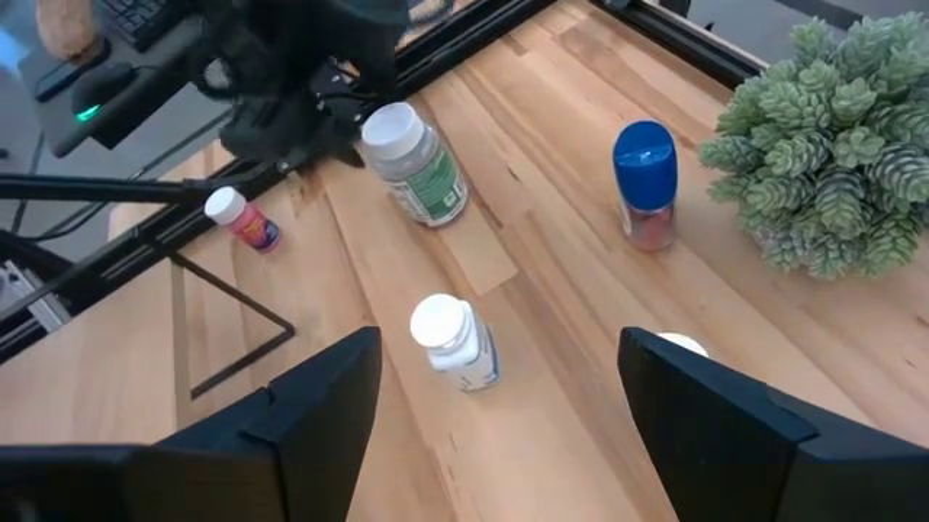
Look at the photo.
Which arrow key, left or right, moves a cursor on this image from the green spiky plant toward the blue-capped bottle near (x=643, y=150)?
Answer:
left
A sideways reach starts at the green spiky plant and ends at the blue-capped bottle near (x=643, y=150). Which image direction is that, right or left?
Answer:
left
